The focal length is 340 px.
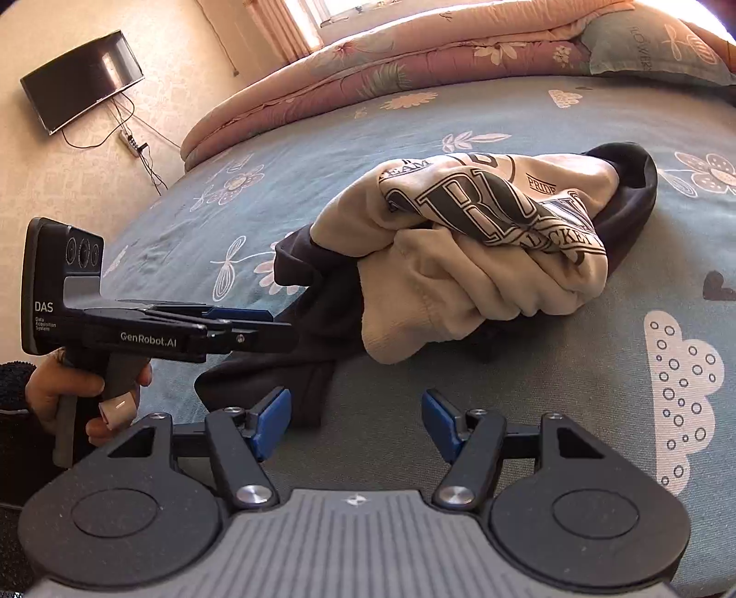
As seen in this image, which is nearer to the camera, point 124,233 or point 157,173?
point 124,233

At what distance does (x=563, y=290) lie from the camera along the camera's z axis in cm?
17.4

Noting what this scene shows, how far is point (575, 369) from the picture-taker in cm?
19.1

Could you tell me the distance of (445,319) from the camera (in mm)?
195

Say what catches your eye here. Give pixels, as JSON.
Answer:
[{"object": "dark knitted sleeve", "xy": [16, 382]}]

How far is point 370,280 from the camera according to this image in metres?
0.228

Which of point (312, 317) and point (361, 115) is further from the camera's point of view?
point (361, 115)

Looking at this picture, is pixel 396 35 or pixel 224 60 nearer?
pixel 396 35

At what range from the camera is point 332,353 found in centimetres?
26.7

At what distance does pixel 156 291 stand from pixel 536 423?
58.5 cm

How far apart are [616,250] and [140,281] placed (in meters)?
0.767

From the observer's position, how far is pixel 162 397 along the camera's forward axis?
1.116ft

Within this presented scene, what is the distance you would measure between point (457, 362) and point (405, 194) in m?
0.119

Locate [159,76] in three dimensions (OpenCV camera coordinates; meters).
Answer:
(-1.286, -1.577, 1.555)

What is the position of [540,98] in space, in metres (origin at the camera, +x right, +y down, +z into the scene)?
(0.366, -0.434, 0.506)

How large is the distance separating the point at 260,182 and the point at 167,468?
2.361ft

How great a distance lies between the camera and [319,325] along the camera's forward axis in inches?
10.55

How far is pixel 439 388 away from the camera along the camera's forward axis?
226mm
